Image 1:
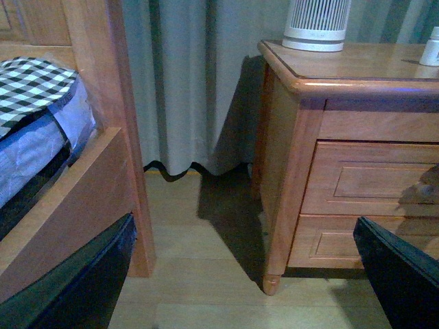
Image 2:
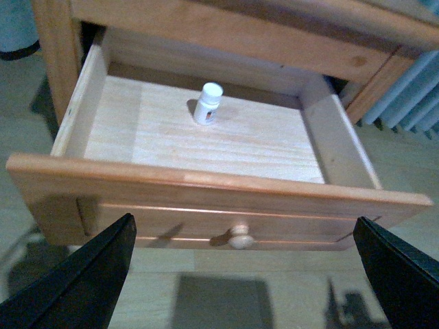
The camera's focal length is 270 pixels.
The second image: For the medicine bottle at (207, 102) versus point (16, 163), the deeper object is the medicine bottle at (207, 102).
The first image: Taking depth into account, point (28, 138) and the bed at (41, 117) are 3.3 cm apart.
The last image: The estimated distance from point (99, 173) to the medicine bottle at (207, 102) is 21.5 cm.
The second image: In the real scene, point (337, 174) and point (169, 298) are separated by 37.5 cm, point to point.
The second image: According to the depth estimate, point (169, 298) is 51.3 cm from the camera.
